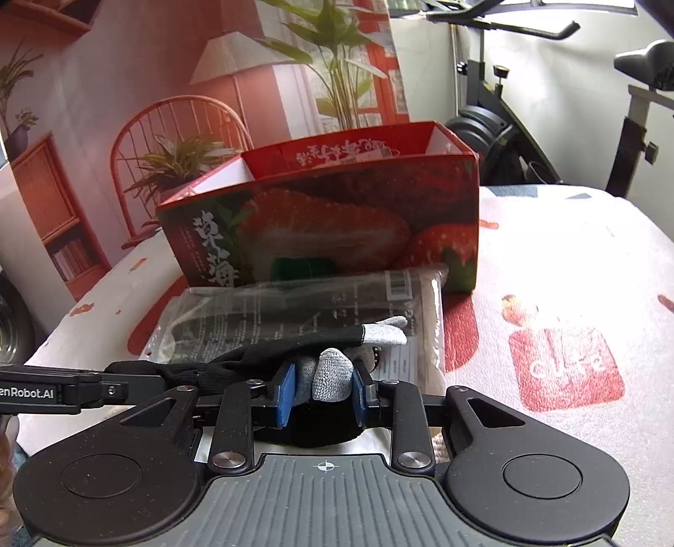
please estimate depth for point 366,195
A) 9.8cm
B) 15.2cm
C) 23.6cm
Answer: C
From where the camera stands, is point 151,225 or point 119,293 closer?
A) point 119,293
B) point 151,225
Answer: A
what is distance of point 201,200 to the camera
A) 49.2cm
B) 14.6cm
C) 26.8cm
D) 90.4cm
Answer: C
Less than 40cm between the lens and point 205,343?
A) Yes
B) No
Answer: A
Estimate the distance from the camera to point 67,234.
A) 184.0cm
B) 71.9cm
C) 115.0cm
Answer: B
